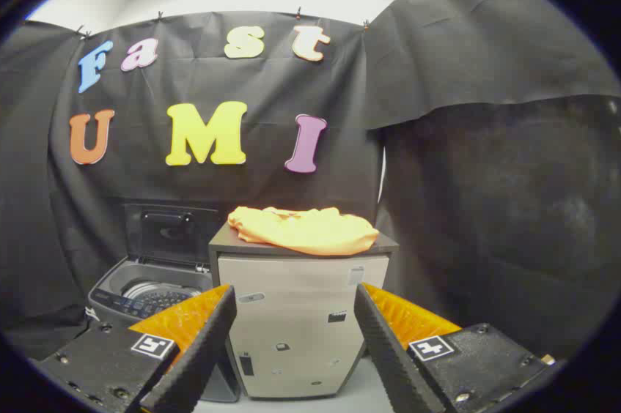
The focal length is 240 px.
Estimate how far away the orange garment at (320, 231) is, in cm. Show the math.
Actual size ≈ 29.6 cm
Opposite edges: (234, 230), (379, 232)
Apparent size = sqrt((379 - 234)^2 + (232 - 230)^2) = 145 px
Distance = focal length * actual size / apparent size = 240 * 29.6 / 145 = 49.0 cm
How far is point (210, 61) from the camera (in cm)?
86.2
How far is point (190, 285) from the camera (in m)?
0.65
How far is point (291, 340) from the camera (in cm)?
47.0
